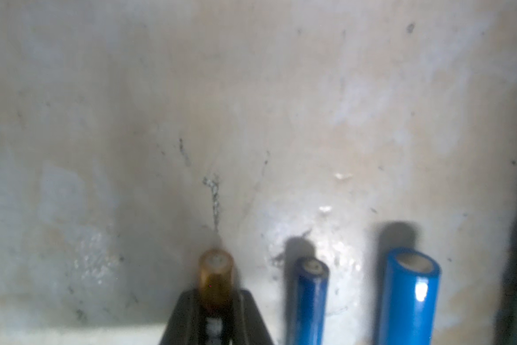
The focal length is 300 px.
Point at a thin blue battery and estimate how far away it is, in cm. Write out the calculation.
Position in the image: (308, 307)
Edges: (289, 326), (323, 329)
Span in the image = √((323 - 289)² + (329 - 326)²) = 34 px
Real span ≈ 1.0 cm
Depth = focal length · real span / span in the image = 300 · 1.0 / 34 = 8.8 cm
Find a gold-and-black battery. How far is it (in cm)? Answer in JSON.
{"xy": [216, 277], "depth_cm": 8.4}
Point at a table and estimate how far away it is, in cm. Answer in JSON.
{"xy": [39, 76], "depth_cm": 7.8}
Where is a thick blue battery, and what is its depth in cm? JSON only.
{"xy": [406, 320], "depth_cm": 8.8}
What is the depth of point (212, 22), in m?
0.078
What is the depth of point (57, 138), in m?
0.082
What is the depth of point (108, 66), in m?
0.079
